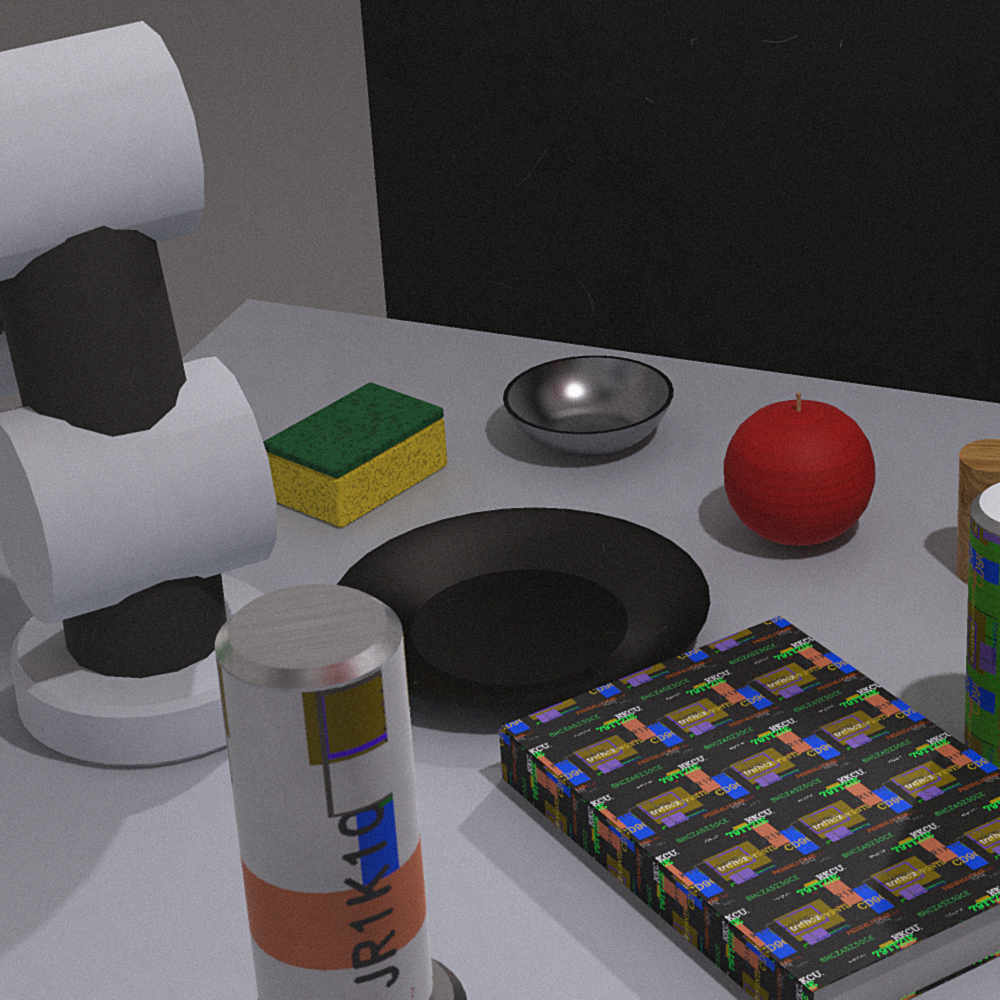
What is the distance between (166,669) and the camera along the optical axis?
141.7cm

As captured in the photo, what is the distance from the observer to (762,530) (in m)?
1.538

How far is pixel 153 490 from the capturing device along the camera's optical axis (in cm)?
136.1

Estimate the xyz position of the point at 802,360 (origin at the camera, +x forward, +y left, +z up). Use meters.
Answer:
(1.977, -0.206, 0.095)

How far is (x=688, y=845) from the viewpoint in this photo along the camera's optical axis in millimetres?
1282

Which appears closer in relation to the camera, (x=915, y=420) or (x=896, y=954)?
(x=896, y=954)

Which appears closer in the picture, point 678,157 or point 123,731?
point 123,731

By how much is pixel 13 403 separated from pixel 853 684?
8.348 feet

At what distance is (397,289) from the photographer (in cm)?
208.3

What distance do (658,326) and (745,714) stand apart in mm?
678

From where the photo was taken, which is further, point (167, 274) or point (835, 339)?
point (167, 274)

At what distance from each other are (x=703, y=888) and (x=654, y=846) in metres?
0.037

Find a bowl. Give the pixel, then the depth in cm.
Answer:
(588, 403), 170.1 cm

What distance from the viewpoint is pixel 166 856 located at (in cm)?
134.7

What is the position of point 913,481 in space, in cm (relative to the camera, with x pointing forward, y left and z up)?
(161.3, -22.9, 1.0)

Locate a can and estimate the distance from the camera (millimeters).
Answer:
[325,795], 815 millimeters

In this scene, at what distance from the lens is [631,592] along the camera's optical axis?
1.514 meters

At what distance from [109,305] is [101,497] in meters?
0.089

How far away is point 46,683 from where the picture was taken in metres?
1.417
